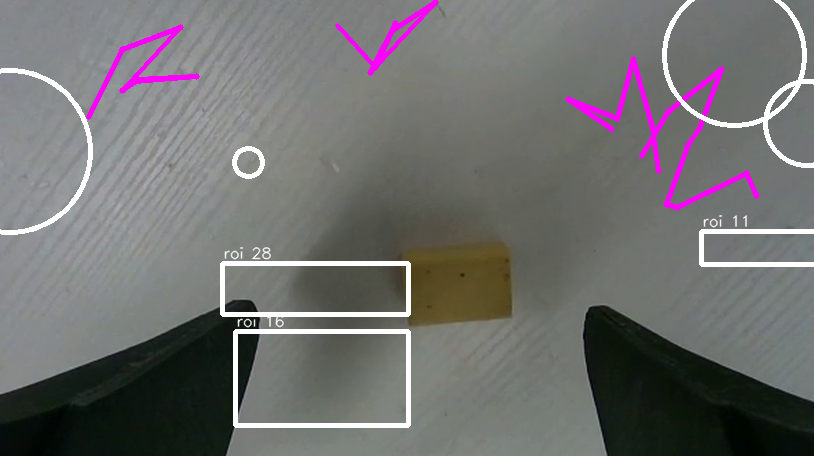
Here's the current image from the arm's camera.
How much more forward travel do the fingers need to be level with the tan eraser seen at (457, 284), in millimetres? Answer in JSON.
{"answer_mm": 13}
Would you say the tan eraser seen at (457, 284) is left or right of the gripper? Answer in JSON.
{"answer": "right"}
